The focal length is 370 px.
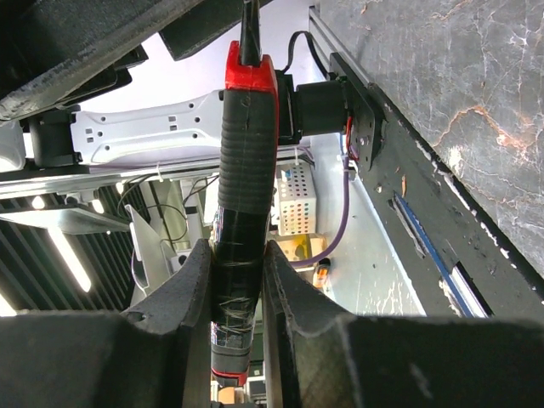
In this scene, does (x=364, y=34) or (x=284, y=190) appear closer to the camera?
(x=364, y=34)

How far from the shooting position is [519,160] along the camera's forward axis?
0.612 ft

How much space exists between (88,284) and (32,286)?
33.77 inches

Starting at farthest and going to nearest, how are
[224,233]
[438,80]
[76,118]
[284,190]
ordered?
[284,190] → [76,118] → [438,80] → [224,233]

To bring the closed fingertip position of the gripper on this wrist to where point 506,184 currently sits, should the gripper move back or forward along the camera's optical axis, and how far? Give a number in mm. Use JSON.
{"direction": "forward", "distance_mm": 50}

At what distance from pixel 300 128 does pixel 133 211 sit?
1.370ft

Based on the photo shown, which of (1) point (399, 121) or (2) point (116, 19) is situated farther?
(1) point (399, 121)

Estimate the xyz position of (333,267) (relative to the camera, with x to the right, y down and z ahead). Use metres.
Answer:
(0.115, 0.120, 0.706)

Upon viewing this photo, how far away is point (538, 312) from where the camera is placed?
186 millimetres

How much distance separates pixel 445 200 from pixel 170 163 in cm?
66.4

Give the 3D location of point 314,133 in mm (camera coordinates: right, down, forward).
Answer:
(51, -86, 449)

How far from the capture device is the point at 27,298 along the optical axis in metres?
3.01

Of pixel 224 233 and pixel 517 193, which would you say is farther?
pixel 517 193

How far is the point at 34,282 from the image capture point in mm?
3113

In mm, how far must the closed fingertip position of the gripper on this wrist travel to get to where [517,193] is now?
143

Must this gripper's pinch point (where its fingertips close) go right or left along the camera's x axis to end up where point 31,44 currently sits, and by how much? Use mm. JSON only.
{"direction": "left", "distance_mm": 54}

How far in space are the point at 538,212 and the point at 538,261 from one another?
0.078ft

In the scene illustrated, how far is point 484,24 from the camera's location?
200 mm

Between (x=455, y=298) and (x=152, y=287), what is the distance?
1.748 ft

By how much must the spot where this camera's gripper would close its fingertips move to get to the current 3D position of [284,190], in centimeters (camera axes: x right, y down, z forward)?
(3.9, -4.6, 67.0)

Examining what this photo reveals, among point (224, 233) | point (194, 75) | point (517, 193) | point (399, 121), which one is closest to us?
point (224, 233)

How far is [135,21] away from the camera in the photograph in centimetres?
9.0

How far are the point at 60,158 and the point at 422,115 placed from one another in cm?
40.0

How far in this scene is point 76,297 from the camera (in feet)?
12.10

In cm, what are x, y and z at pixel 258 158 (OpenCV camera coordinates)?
(-0.4, -1.3, 10.6)

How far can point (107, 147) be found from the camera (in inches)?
16.97

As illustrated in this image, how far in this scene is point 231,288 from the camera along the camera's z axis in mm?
118
